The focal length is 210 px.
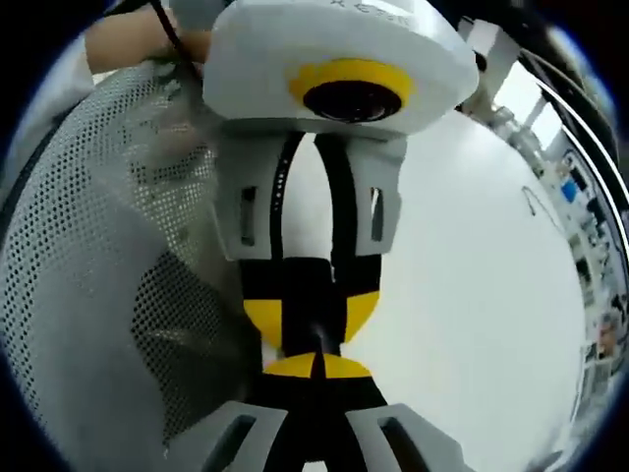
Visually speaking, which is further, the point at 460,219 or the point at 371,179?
the point at 460,219

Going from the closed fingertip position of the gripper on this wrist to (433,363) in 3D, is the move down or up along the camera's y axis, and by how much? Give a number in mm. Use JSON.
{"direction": "down", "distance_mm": 44}

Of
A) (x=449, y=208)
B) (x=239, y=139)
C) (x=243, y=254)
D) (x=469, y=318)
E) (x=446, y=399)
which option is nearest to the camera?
(x=239, y=139)

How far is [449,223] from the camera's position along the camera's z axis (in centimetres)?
21.5

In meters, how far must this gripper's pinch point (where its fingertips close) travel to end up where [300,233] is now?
0.088

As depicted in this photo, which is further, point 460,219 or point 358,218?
point 460,219

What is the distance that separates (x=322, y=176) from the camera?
0.211m

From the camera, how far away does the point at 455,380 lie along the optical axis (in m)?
0.136

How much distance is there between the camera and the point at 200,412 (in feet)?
0.364

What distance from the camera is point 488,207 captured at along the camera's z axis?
0.829ft

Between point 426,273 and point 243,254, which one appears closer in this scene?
point 243,254

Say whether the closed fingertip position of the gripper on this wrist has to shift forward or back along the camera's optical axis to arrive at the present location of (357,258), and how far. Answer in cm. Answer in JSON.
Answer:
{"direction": "back", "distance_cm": 2.4}

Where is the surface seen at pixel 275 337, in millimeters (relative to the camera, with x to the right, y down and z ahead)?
(-24, 53, 117)

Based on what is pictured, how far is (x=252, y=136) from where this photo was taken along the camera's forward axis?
73 mm

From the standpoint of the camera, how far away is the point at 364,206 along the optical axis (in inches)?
3.72

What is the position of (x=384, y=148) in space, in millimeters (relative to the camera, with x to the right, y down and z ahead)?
(32, -47, 84)

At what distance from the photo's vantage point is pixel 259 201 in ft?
0.282

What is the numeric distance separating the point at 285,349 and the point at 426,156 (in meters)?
0.326

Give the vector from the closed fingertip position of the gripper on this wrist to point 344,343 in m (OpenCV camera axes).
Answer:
(0.011, 0.014, 0.016)

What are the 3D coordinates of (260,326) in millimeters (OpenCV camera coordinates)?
(-31, 43, 110)

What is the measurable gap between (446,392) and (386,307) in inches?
4.32

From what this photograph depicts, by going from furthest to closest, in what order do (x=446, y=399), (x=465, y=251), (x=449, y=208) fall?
(x=449, y=208) → (x=465, y=251) → (x=446, y=399)

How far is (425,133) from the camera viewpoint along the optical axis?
0.317 metres

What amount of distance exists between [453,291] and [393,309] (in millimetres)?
78

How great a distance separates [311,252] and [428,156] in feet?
0.858

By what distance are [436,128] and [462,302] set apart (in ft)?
1.290

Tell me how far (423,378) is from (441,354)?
2.9 centimetres
